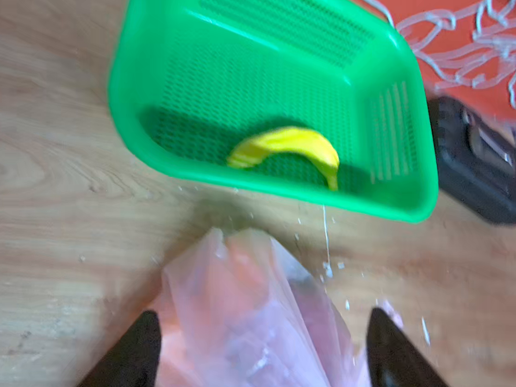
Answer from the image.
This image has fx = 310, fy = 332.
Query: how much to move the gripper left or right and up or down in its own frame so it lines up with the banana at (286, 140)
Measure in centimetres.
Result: right 3 cm, then down 7 cm
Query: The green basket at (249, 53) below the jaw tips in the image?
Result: no
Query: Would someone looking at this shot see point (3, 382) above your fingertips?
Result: no
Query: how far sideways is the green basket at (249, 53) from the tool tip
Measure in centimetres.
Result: left 1 cm
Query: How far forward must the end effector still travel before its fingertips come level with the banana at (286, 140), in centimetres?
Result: 27 cm
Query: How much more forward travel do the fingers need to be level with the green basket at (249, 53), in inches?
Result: 15 in
